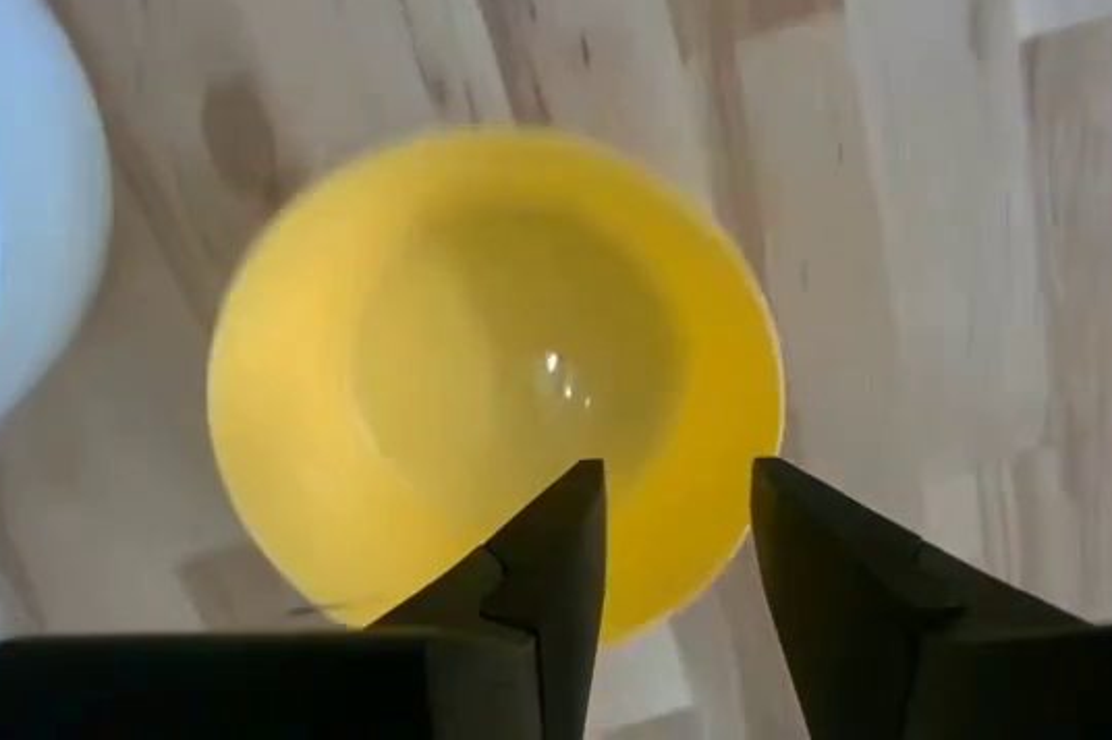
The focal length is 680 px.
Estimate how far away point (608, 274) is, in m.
0.178
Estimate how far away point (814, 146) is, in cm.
18.0
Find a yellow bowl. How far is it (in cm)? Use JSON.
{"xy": [492, 365], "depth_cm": 18.4}
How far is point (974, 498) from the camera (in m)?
0.217
